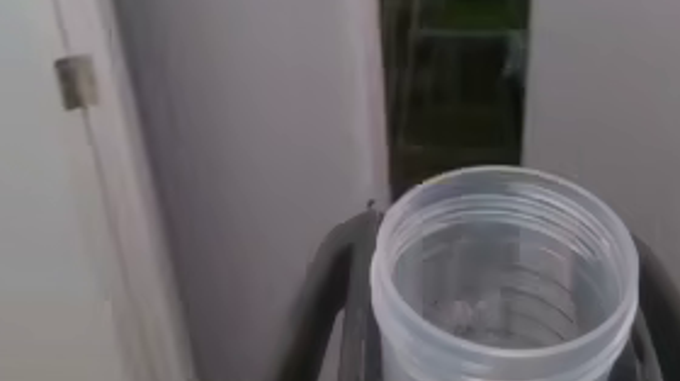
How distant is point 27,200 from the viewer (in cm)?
79.6

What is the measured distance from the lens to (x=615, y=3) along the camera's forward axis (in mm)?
1169

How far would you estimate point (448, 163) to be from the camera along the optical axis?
2468 millimetres

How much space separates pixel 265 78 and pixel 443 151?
1.699 m

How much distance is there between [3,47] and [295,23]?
0.907ft

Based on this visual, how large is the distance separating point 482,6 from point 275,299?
184.2cm

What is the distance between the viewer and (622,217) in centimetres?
134.9

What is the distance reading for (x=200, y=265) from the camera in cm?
109.3

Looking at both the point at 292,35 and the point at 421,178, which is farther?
the point at 421,178

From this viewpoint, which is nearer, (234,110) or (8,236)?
(8,236)

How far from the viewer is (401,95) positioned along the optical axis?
2.636 m

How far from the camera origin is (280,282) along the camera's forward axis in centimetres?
103.8

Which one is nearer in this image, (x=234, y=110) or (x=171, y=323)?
(x=171, y=323)

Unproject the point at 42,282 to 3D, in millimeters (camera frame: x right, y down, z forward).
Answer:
(-308, 98, 849)

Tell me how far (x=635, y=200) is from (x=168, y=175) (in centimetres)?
78.5

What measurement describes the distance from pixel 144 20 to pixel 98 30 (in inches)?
9.59

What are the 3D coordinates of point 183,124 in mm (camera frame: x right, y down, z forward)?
(-183, -75, 978)

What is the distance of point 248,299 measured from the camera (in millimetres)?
1081

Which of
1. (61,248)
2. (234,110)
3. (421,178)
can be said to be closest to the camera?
(61,248)

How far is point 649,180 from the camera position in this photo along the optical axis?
4.297 feet

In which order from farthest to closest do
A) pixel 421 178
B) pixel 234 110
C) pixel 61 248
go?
pixel 421 178 → pixel 234 110 → pixel 61 248

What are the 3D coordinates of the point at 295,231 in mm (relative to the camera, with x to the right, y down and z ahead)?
(-53, 53, 985)

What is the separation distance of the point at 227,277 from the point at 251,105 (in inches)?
10.74
